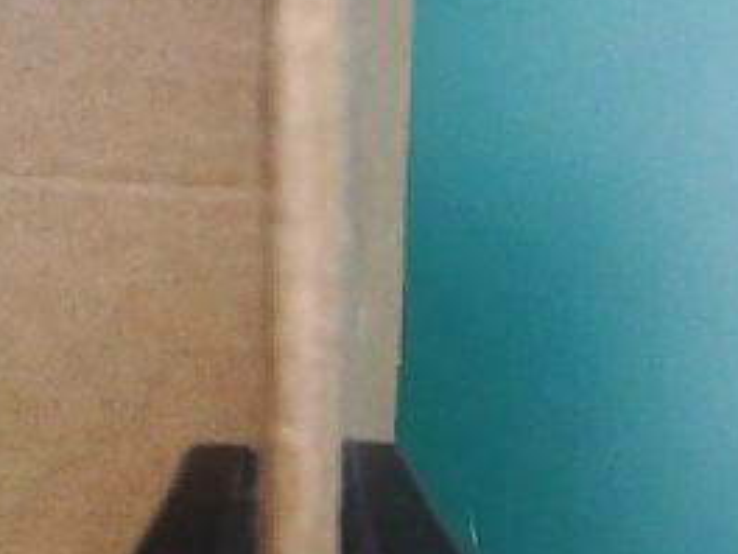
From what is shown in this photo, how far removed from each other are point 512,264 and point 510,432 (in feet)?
0.13

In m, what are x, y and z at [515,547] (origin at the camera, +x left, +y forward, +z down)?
(-0.034, 0.333, 0.063)

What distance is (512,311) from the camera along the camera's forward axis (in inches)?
13.46

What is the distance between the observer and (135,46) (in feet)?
0.60

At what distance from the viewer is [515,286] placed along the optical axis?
343 mm

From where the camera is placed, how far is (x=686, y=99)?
0.34 m

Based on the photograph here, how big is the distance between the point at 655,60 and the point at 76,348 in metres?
0.20

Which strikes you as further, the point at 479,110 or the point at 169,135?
the point at 479,110

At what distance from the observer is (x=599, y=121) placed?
0.34 m

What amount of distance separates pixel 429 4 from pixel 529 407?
10.8cm

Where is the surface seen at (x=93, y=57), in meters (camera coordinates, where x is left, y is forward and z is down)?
(0.037, 0.183, -0.030)

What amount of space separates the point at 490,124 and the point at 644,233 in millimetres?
47

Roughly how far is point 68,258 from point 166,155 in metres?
0.02

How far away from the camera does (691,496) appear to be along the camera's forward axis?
1.067ft

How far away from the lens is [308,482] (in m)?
0.10

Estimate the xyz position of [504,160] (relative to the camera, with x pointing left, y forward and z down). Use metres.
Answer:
(-0.034, 0.349, -0.029)

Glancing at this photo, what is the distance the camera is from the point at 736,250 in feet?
1.09

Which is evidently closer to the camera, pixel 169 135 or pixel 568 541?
pixel 169 135

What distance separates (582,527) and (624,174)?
0.277 ft

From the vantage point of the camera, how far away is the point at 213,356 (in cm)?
19.2
